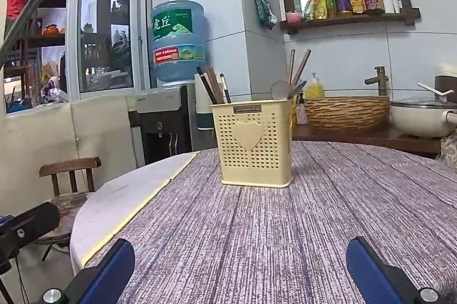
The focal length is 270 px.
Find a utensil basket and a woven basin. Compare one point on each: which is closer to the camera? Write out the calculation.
Utensil basket: pixel (252, 130), depth ≈ 46.1 cm
Woven basin: pixel (331, 112), depth ≈ 95.4 cm
Depths: 46.1 < 95.4
Closer to the camera: utensil basket
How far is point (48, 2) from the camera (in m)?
0.906
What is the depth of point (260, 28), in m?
1.197
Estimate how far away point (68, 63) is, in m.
0.921
